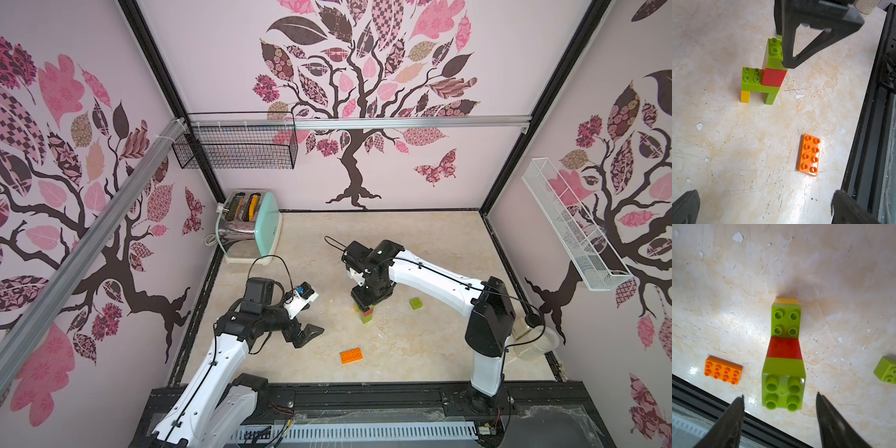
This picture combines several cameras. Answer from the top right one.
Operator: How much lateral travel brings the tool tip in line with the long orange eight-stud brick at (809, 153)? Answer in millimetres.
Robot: right by 82
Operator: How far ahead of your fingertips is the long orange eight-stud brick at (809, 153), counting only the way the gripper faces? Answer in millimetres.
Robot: 136
